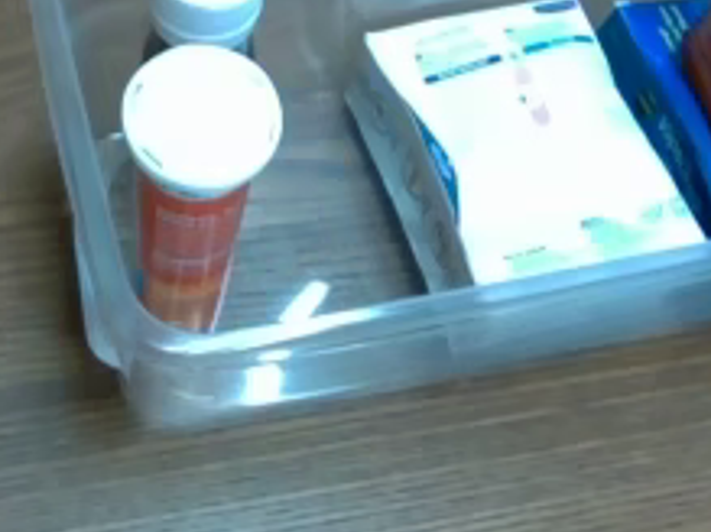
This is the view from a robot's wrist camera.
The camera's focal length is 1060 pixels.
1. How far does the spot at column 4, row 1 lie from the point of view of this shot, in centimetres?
39 cm
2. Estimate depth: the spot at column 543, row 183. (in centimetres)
36 cm
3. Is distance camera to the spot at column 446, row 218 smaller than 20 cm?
Nope
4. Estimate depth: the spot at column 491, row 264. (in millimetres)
341 mm
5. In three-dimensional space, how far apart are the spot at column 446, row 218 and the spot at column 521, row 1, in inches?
4 in
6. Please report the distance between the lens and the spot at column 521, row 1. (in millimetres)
395 mm
